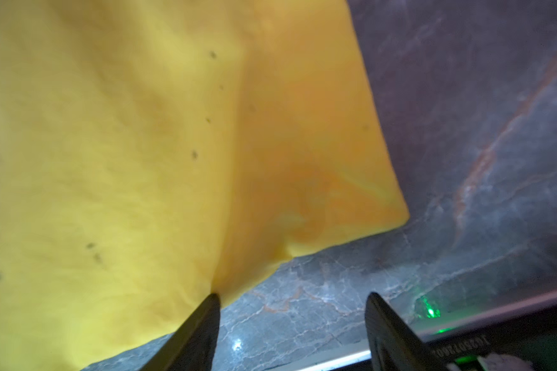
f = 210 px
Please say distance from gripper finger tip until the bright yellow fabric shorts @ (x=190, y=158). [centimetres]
7.2
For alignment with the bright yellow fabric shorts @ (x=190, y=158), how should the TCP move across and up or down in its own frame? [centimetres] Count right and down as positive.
(-3.7, -5.9)
